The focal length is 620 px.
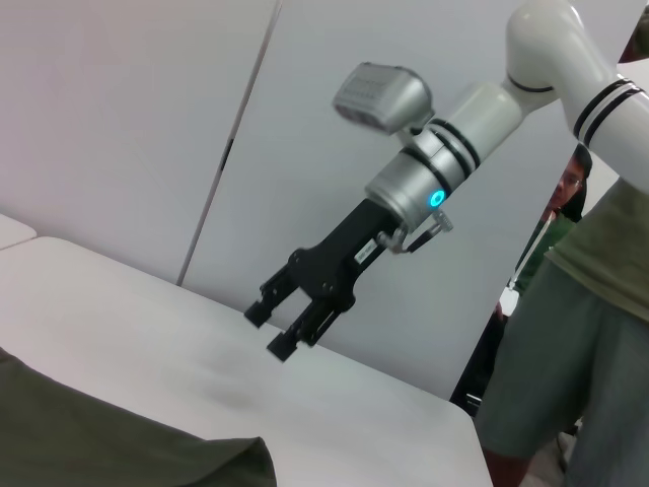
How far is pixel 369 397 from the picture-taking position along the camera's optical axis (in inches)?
28.01

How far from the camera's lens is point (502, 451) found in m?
1.120

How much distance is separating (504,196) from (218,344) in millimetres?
384

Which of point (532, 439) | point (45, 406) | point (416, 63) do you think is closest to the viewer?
point (45, 406)

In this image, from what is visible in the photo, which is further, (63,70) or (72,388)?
(63,70)

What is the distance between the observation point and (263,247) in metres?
0.790

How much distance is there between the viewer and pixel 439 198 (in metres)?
0.517

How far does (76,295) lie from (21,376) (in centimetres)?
18.5

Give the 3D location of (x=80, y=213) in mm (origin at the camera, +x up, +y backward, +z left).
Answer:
(44, -798, 303)

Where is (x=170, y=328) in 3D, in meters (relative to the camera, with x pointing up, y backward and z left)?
(-0.089, -0.680, 0.161)

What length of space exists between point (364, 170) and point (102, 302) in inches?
13.39

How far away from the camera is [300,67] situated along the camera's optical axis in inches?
29.00

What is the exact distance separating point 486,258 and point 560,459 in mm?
2081

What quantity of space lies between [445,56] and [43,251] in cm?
52.7

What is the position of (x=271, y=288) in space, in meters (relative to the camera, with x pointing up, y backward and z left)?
(-0.036, -0.544, 0.041)

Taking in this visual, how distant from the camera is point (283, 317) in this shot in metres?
0.808

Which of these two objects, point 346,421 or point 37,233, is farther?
point 37,233

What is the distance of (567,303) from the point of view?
1.009 meters

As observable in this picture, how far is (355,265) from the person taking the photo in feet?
1.678

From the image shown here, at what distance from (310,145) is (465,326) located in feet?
0.997

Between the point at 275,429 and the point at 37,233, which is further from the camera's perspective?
the point at 37,233

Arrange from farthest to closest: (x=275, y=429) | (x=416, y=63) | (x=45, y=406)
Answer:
(x=416, y=63) → (x=275, y=429) → (x=45, y=406)

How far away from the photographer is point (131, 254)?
804 millimetres
